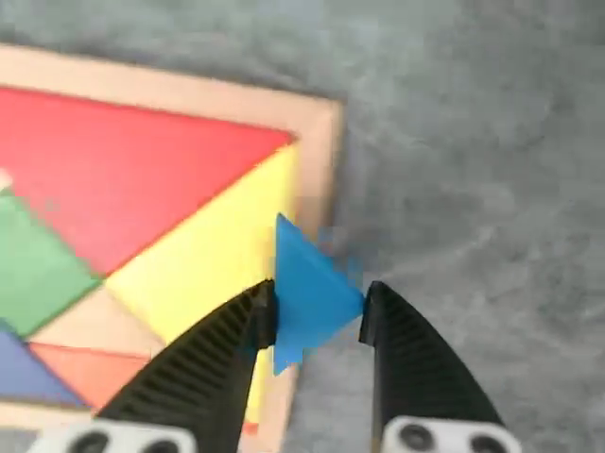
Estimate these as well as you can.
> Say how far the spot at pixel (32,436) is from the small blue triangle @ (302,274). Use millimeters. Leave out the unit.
126
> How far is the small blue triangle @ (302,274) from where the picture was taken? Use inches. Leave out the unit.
4.5
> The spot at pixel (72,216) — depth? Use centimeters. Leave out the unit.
11.9
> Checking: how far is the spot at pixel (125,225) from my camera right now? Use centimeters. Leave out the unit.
12.0
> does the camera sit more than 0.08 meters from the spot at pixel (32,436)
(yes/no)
yes
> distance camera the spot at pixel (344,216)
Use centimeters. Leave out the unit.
12.9
